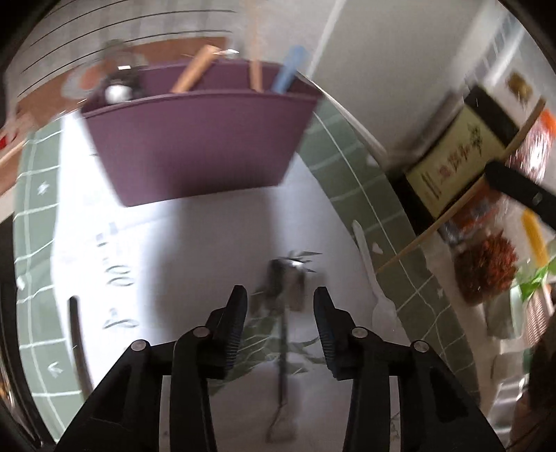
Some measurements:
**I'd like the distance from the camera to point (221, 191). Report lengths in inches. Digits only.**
7.7

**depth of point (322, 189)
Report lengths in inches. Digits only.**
9.3

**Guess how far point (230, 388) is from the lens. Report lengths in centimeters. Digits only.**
12.3

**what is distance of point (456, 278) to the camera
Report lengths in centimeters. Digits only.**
24.0

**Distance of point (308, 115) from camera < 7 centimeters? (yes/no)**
no

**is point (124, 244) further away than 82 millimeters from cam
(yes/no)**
yes

